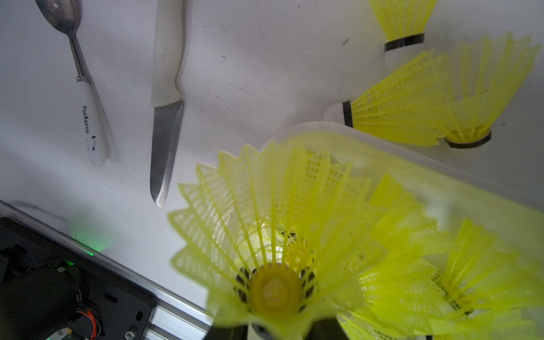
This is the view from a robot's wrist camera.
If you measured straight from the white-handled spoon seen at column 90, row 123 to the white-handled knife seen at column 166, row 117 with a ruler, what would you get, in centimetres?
roughly 7.2 cm
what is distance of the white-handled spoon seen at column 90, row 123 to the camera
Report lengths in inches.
roughly 7.2 in
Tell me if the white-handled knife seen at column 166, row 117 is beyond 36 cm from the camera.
no
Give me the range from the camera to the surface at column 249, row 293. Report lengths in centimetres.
roughly 8.6 cm
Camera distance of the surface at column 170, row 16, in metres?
roughly 0.166 m
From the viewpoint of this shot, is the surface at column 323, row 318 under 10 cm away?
yes
